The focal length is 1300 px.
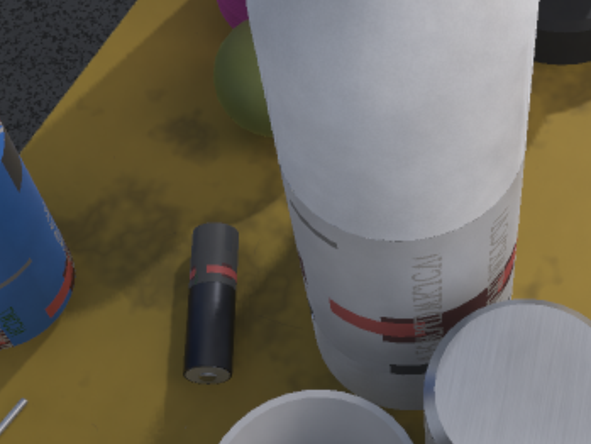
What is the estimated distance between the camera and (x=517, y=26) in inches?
14.51

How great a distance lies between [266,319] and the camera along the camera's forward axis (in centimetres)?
59.6

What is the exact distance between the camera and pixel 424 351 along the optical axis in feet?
1.68

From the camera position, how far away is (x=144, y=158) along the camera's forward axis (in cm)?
64.5

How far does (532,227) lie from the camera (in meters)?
0.60

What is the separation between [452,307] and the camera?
1.589ft

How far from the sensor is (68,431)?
0.58m
